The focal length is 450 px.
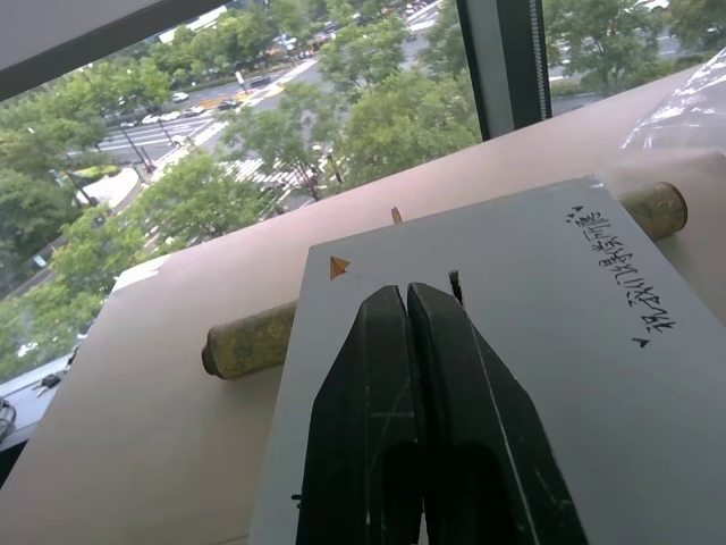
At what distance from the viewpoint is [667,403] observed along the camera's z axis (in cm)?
9.9

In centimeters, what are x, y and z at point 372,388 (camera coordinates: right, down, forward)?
(0.1, 1.6, 6.4)

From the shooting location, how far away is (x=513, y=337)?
12.1 centimetres

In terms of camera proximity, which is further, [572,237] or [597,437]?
[572,237]

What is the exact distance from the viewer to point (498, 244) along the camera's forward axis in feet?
0.49

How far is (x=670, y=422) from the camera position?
0.313 feet

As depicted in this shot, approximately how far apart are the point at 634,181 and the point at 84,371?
0.57 meters

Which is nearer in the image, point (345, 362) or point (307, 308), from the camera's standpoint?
point (345, 362)

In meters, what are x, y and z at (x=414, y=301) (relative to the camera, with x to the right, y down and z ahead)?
(0.009, 0.005, 0.088)

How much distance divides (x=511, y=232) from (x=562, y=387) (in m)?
0.06

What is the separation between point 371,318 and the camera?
0.259ft

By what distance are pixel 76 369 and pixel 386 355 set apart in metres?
0.53

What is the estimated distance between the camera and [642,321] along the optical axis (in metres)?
0.12

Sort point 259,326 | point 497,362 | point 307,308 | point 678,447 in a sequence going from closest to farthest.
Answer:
point 497,362 → point 678,447 → point 307,308 → point 259,326

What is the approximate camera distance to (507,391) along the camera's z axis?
65mm

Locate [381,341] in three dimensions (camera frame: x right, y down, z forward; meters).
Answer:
(0.002, 0.011, 0.073)

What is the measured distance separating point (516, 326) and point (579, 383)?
2.3 centimetres

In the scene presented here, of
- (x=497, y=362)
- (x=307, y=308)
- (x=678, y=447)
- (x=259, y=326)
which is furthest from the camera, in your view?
(x=259, y=326)

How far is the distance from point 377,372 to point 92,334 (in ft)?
1.87

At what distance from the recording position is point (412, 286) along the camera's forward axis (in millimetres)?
94

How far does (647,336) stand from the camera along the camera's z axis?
4.43 inches

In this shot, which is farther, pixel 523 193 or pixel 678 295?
pixel 523 193
